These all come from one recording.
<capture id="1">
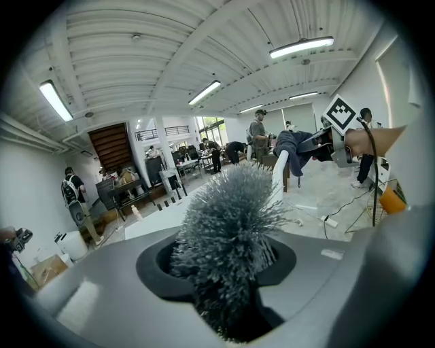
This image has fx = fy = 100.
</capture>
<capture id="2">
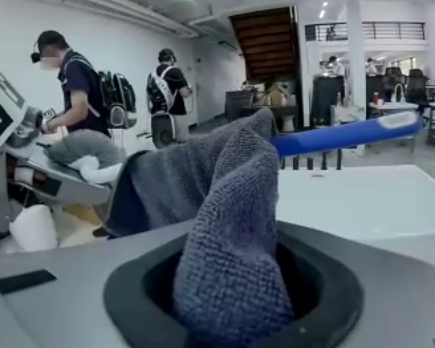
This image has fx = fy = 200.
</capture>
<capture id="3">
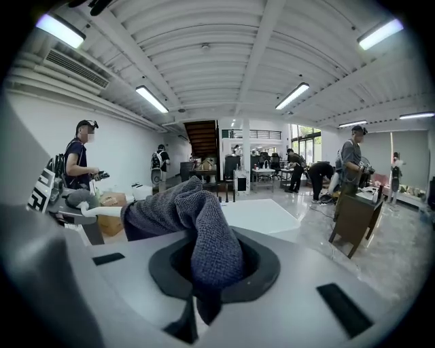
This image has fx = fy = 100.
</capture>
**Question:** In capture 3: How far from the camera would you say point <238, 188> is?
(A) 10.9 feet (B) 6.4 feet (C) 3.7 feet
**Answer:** (A)

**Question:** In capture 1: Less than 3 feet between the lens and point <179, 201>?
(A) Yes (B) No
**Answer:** (B)

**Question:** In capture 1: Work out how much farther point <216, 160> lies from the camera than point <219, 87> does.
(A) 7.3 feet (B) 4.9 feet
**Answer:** (B)

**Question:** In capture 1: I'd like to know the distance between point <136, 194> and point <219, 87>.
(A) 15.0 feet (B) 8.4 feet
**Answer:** (A)

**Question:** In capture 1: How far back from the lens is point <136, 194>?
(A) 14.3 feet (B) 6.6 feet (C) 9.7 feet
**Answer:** (C)

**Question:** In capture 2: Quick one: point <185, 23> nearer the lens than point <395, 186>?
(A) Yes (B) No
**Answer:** (B)

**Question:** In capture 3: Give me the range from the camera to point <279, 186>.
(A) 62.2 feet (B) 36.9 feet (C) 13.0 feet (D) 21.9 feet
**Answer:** (C)

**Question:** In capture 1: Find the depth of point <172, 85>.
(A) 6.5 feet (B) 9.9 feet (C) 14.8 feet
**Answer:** (A)

